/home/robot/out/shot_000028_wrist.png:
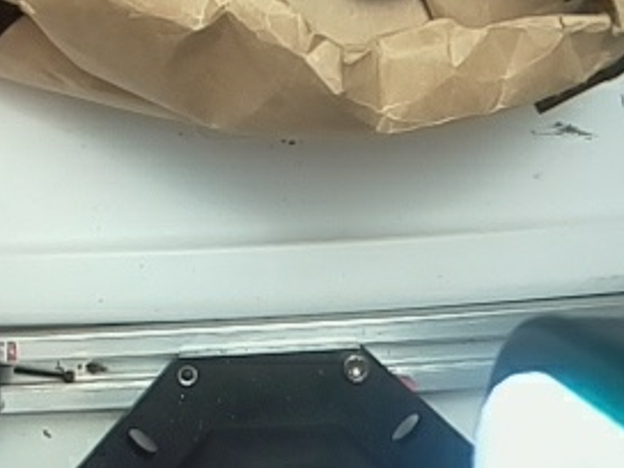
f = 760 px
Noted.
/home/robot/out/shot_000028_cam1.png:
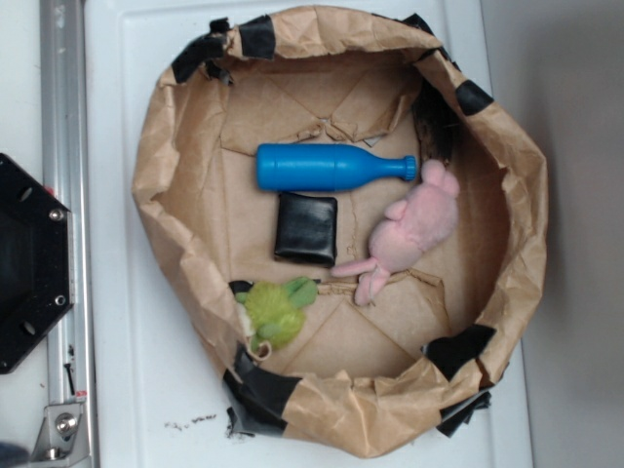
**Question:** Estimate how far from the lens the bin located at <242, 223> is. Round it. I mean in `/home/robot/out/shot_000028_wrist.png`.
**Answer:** About 12 inches

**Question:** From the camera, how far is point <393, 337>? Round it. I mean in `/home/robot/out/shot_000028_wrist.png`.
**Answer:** About 12 inches

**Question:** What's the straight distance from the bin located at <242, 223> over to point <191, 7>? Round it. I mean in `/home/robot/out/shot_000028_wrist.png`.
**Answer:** About 5 inches

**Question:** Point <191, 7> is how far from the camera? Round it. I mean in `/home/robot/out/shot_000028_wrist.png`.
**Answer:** About 7 inches

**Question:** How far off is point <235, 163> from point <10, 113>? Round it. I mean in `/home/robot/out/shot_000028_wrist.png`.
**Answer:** About 4 inches

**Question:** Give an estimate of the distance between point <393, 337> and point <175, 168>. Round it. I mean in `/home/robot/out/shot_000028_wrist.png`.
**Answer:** About 4 inches

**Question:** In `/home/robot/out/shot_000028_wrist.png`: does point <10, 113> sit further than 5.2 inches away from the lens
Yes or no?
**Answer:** Yes

